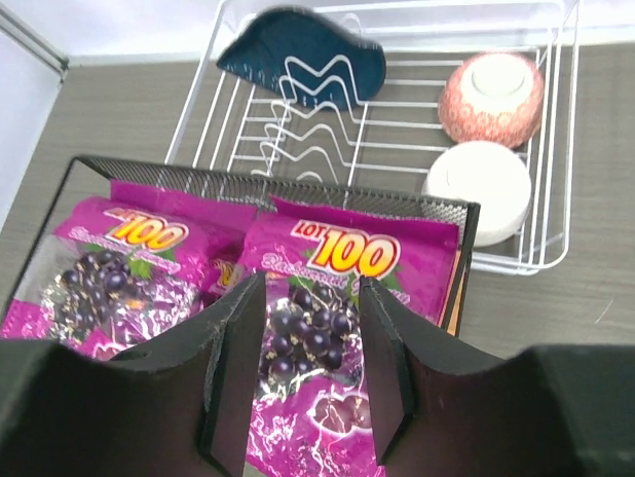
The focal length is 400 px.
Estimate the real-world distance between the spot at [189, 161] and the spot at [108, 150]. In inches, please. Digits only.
6.5

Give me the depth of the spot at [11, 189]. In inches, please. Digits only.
29.1

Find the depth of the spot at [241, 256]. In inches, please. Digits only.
10.4

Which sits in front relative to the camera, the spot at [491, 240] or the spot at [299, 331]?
spot at [299, 331]

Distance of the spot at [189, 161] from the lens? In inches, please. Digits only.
23.3

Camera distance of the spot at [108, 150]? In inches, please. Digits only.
25.5

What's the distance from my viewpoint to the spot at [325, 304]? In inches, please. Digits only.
9.3

